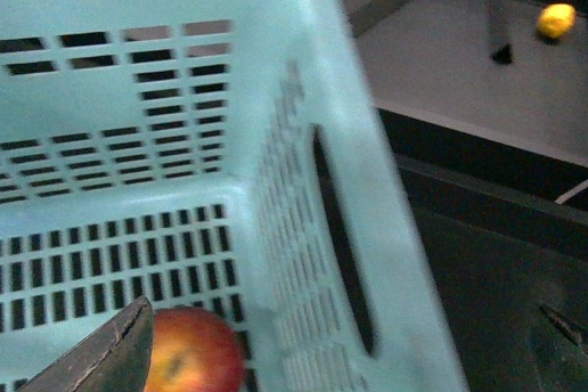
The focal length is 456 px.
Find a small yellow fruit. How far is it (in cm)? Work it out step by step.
Pixel: (555, 20)
Edge pixels: (556, 5), (556, 38)
Span in pixels = 38 - 5 = 33 px
Actual span ≈ 7.1 cm
Distance from the camera = focal length × actual span / span in pixels = 456 × 7.1 / 33 = 98.1 cm
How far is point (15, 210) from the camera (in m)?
0.322
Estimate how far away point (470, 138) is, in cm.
70.2
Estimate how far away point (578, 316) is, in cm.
60.0
